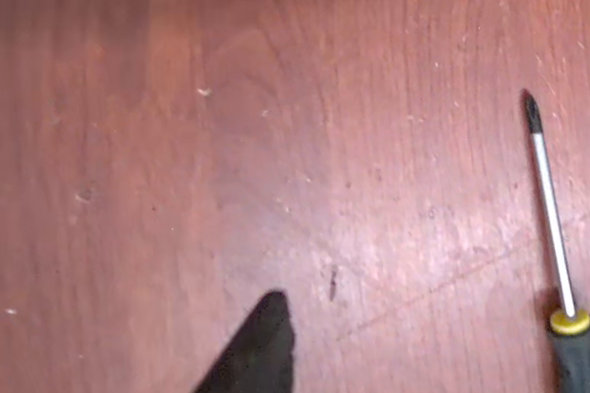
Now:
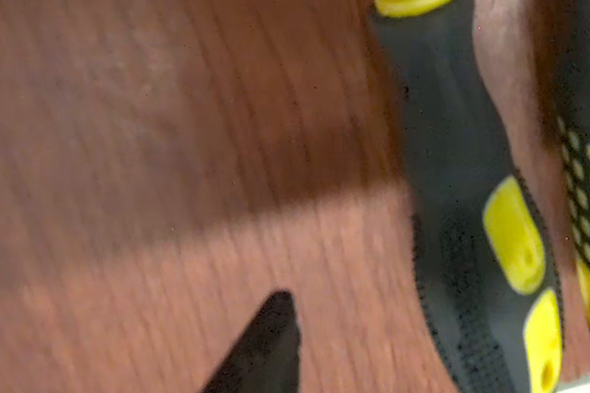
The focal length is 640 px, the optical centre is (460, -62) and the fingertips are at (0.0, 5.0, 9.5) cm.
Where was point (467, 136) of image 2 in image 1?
out of view
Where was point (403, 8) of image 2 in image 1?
[565, 329]
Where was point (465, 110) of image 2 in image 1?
out of view
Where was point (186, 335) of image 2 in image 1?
out of view
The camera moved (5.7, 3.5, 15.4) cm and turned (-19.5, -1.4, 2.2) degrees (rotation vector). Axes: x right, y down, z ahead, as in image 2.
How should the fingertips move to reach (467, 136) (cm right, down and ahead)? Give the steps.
Same point in image 1: out of view, so can't triangulate
Depth ≈ 10.7 cm
Right of the camera ≈ 0.1 cm
Down from the camera ≈ 3.1 cm
Offset = (right, down, depth) − fingertips = (0.1, 3.1, 10.7) − (0.0, 5.0, 9.5) = (0.1, -1.9, 1.2) cm
Between the fingers? no
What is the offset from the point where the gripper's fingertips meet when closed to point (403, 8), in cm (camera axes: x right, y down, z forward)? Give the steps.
Same point in image 1: (565, 329)
Lens distortion: small
Without the rotation = (565, 329) rotated by (19.5, 1.4, -2.2) degrees = (576, 70)
Disparity in x = 576 − 403 = 173 px
Pixels from centre = 576 − 460 = 116 px
Depth = (focal length × move right − pixels from centre × move ahead) / disparity = (640 × 5.7 − 116 × 15.4) / 173 = (3648 − 1786.4) / 173 = 1861.6 / 173 = 10.8 cm
Right of the camera = (x − centre x) × depth / focal length = (403 − 460) × 10.8 / 640 = -1.0 cm
Down from the camera = (y − centre y) × depth / focal length = (8 − (-62)) × 10.8 / 640 = 1.2 cm
Offset = (right, down, depth) − fingertips = (-1.0, 1.2, 10.8) − (0.0, 5.0, 9.5) = (-1.0, -3.8, 1.3) cm
Between the fingers? no
